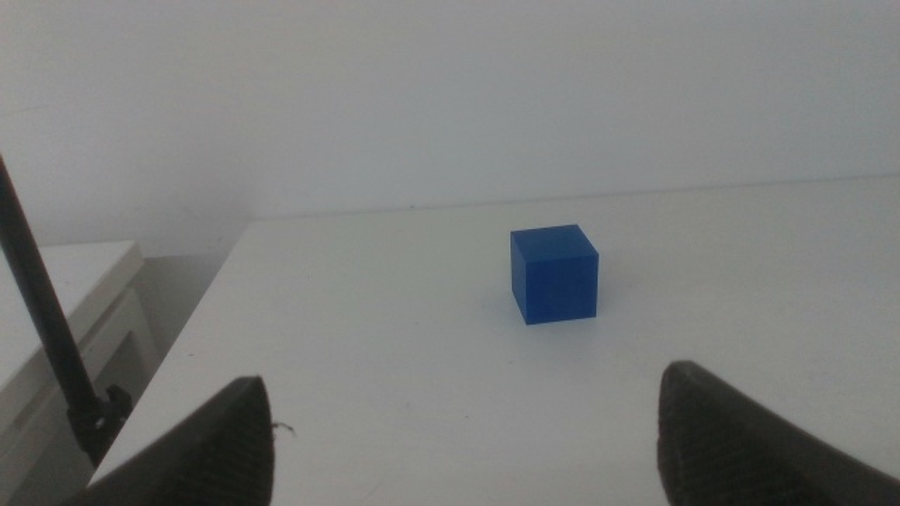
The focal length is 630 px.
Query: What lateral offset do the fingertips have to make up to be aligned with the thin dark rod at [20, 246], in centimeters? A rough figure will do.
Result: left: 28 cm
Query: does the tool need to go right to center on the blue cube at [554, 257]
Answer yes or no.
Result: yes
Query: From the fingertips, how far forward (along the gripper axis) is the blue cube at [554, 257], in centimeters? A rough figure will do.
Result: approx. 29 cm
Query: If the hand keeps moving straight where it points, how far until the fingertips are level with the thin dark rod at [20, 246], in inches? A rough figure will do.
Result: approx. 11 in
